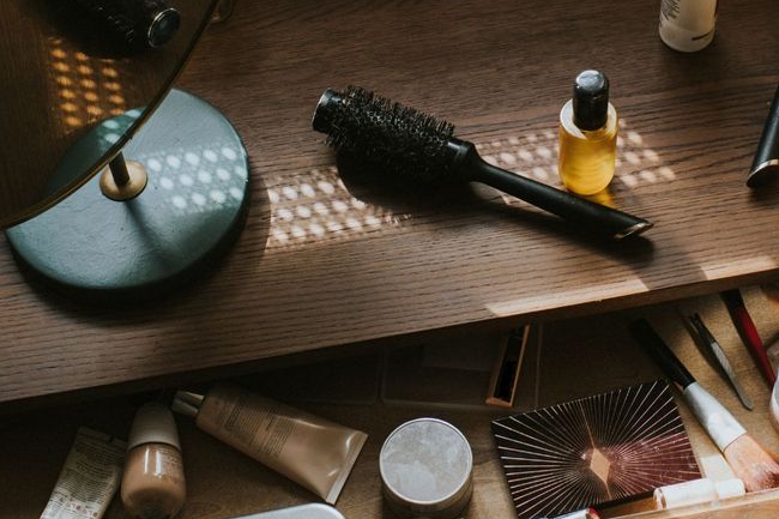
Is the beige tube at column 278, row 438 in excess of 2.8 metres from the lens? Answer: no
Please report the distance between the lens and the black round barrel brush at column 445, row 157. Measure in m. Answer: 1.33 metres
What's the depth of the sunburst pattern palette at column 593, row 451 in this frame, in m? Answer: 1.36 metres
